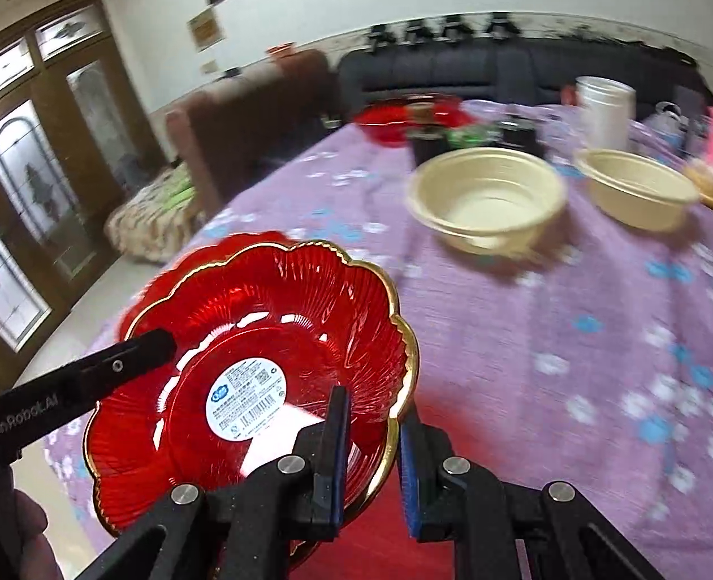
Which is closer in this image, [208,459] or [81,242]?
[208,459]

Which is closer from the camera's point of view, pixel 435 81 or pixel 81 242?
pixel 435 81

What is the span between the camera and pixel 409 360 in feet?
0.373

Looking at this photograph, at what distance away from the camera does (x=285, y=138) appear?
150.4 cm

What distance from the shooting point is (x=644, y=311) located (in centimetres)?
20.1

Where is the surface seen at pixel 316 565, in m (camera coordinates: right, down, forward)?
(-0.023, 0.150, 0.146)

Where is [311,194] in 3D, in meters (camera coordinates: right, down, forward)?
(-0.062, -0.132, 0.466)

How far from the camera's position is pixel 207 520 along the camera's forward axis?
0.060 metres

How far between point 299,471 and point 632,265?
313mm

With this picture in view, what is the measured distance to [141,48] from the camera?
2092 millimetres

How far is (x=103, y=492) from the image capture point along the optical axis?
0.097 meters

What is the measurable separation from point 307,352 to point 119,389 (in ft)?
0.341

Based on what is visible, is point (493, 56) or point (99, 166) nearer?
point (493, 56)

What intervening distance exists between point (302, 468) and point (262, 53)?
95.62 inches

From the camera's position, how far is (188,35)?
1877 mm

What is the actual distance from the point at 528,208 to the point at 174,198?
78.87 inches

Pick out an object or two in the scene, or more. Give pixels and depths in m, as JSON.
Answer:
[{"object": "white jar", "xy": [606, 108], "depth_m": 0.340}, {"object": "white label", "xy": [245, 399], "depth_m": 0.153}]

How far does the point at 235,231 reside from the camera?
434 millimetres
